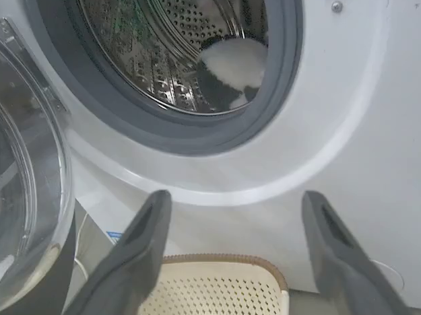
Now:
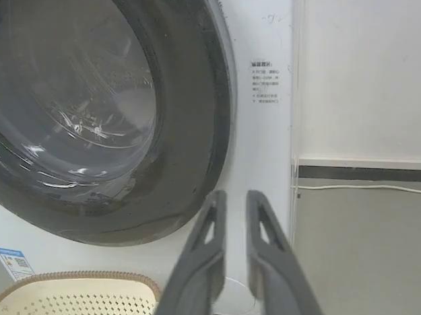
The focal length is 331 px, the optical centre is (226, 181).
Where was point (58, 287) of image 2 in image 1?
[171, 272]
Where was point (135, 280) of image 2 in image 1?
[252, 263]
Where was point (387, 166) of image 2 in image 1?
out of view
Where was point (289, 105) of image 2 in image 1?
out of view
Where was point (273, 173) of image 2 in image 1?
out of view
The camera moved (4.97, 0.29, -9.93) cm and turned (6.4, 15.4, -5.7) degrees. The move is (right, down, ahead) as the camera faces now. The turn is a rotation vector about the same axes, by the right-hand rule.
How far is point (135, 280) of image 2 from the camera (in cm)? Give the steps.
Same point in image 1: (252, 263)
Lens distortion: small
Without the rotation = (252, 263) rotated by (-6.4, -15.4, 5.7) degrees = (151, 303)
Parallax in y = 303 − 280 = 23 px
Pixels from centre = 303 − 181 = 122 px
Depth = (focal length × move down − pixels from centre × move ahead) ÷ parallax = (331 × 0.29 − 122 × (-9.93)) ÷ 23 = (95.99 − (-1211.46)) ÷ 23 = 1307.45 ÷ 23 = 56.8 cm
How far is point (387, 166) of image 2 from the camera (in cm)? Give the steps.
Same point in image 1: out of view, so can't triangulate
Estimated depth ≈ 94.9 cm
